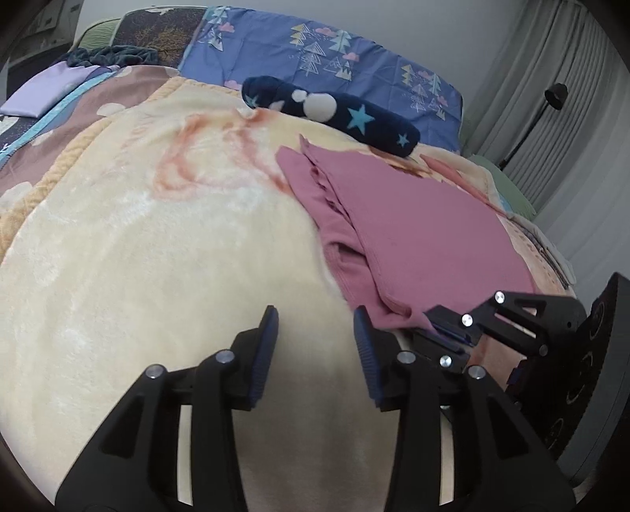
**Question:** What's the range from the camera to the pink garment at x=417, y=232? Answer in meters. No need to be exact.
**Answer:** 0.24m

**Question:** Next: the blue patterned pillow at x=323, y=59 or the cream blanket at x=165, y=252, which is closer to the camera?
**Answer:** The cream blanket

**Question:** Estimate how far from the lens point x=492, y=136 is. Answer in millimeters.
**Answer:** 1145mm

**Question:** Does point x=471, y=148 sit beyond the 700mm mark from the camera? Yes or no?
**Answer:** Yes

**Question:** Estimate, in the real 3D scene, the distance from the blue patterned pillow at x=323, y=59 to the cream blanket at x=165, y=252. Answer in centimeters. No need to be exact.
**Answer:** 112cm

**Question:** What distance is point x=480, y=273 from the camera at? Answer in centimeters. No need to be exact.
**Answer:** 23cm

